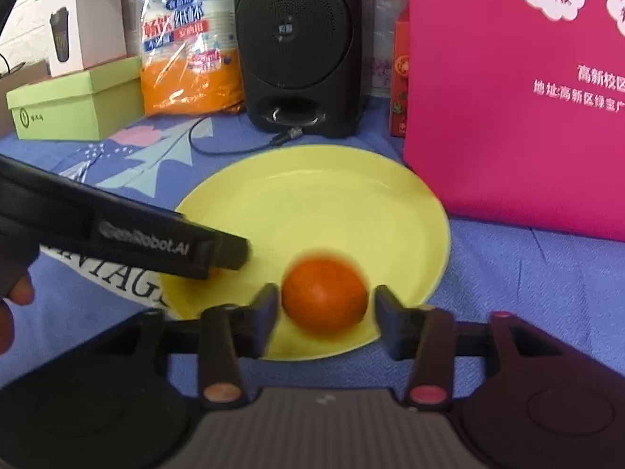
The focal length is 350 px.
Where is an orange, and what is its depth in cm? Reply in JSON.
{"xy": [324, 294], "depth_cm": 12.6}
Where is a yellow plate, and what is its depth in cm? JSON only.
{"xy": [295, 200], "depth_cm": 26.6}
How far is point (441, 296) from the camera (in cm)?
19.1
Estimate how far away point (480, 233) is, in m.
0.23
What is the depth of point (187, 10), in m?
0.36
